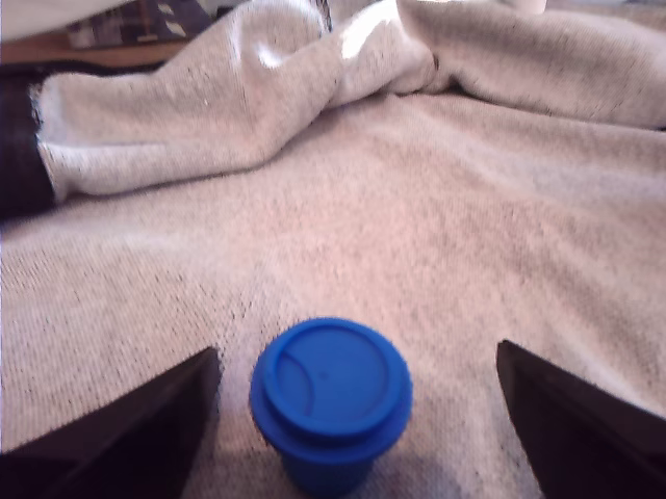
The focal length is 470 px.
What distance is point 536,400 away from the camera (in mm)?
108

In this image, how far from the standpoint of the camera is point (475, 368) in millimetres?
153

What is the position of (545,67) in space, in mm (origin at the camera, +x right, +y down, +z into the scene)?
(121, -105, 273)

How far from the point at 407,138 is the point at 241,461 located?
184 mm

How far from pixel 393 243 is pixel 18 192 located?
15.2cm

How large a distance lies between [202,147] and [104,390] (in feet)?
0.40

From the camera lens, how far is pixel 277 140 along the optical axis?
0.24 m

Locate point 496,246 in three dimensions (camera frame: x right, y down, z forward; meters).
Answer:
(0.067, 0.000, 0.196)

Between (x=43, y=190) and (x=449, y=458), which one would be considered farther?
(x=43, y=190)

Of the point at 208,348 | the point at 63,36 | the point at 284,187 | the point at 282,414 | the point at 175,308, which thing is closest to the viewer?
the point at 282,414

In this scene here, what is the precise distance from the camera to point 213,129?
0.23 m

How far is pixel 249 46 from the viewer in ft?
0.80

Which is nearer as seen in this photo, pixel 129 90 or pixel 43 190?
pixel 43 190

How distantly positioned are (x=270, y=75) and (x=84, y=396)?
166mm

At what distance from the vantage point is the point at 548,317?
0.17m

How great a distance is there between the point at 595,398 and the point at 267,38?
22.6 cm

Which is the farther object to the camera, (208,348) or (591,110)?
(591,110)

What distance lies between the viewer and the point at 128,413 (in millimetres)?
94

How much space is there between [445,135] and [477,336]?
13.4cm

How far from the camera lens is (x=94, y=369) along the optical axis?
0.14 metres

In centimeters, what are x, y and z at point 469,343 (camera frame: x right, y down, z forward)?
(4.5, 3.3, 16.0)

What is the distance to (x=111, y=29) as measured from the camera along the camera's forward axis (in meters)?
0.29

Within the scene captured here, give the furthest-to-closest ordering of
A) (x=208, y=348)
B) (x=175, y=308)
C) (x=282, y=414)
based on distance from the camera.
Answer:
(x=175, y=308) → (x=208, y=348) → (x=282, y=414)
